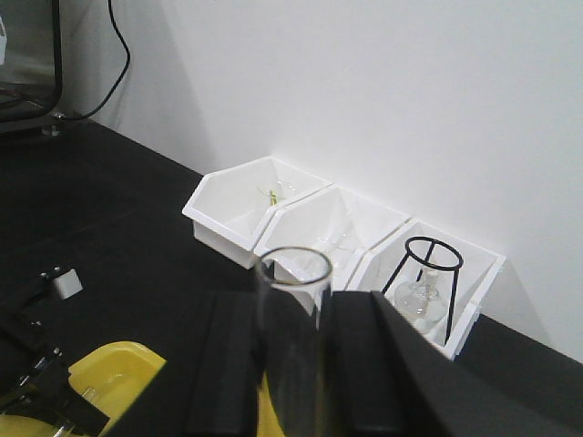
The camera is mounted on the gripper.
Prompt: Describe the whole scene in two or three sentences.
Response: A dark tabletop stands against a plain pale wall, with a row of white open bins along its back edge. One bin holds a clear glass vessel beside a black ring on legs, and yellow containers sit nearer the camera on the left. A blurry dark cylindrical object with a pale rim fills the lower middle of the view.

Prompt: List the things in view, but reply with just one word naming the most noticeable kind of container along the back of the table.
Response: Bins

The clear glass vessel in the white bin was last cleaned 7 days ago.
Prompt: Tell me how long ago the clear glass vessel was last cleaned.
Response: 7 days ago

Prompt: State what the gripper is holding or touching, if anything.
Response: It appears to be holding a dark, upright cylindrical object with a pale round rim.

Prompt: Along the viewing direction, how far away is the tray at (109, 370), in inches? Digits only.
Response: 20.2

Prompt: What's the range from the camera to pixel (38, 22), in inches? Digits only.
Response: 38.4

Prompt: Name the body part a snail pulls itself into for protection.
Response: A snail pulls itself into its shell.

